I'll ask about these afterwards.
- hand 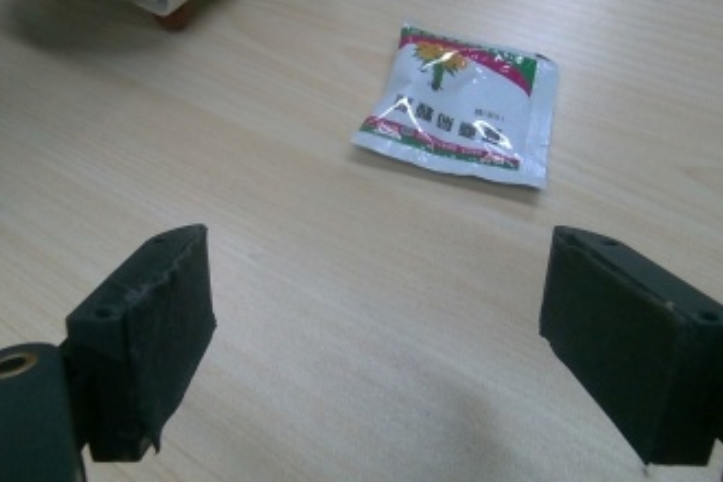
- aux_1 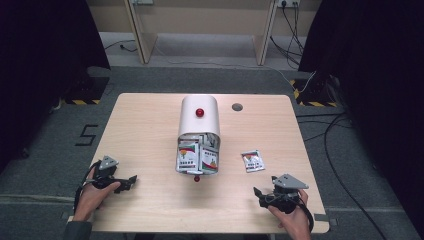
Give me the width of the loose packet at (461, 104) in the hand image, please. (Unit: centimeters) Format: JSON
{"result_cm": 6.6}
